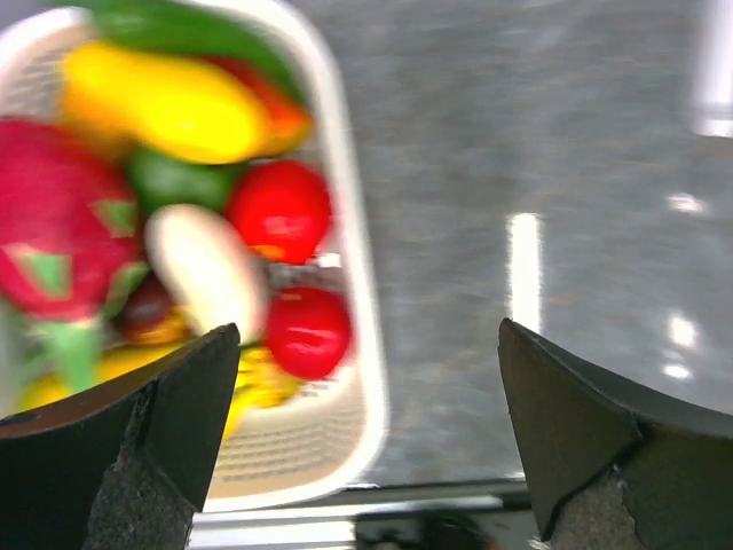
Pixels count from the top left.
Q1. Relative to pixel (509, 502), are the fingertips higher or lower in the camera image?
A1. Higher.

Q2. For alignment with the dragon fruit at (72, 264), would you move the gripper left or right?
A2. Left.

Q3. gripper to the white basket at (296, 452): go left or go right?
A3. Left.

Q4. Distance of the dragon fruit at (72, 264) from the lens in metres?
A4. Around 0.26 m.

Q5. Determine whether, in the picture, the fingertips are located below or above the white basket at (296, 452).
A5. Above.

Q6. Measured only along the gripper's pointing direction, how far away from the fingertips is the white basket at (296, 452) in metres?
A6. Around 0.04 m.

